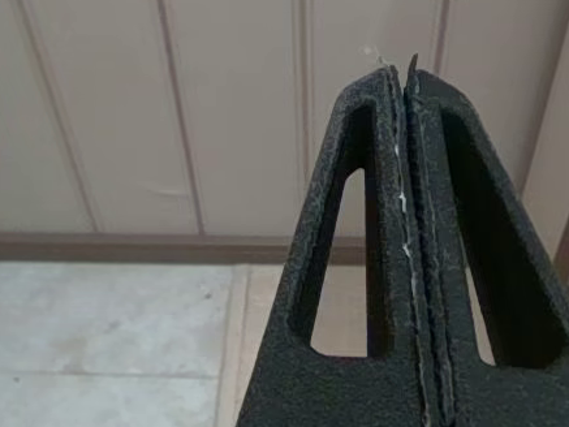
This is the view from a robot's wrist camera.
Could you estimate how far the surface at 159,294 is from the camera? 0.944 m
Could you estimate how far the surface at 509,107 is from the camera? 0.763 m
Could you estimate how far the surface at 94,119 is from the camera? 0.809 m
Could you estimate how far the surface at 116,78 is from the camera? 0.765 m
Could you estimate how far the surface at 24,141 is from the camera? 0.836 m
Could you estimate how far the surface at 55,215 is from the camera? 0.927 m
